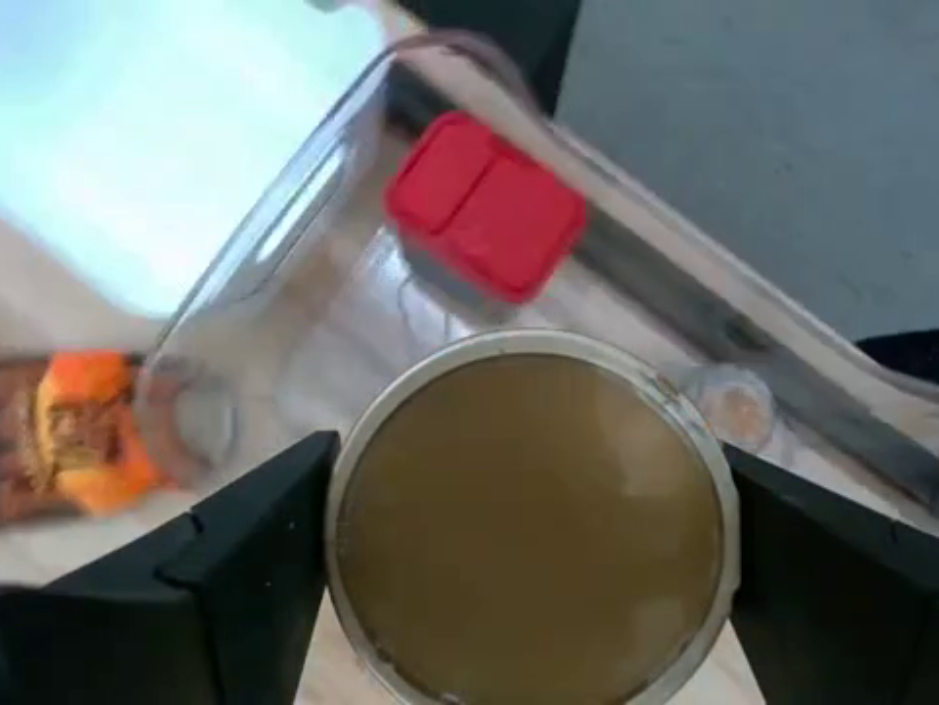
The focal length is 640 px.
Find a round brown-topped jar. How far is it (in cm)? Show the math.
Position in the image: (529, 514)
Edges: (325, 517), (738, 517)
Apparent size = 738 − 325 = 413 px
Physical size ≈ 5.7 cm
Depth = focal length × physical size ÷ apparent size = 640 × 5.7 ÷ 413 = 8.8 cm
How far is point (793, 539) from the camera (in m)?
0.077
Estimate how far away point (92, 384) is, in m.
0.291
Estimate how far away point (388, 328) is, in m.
0.307
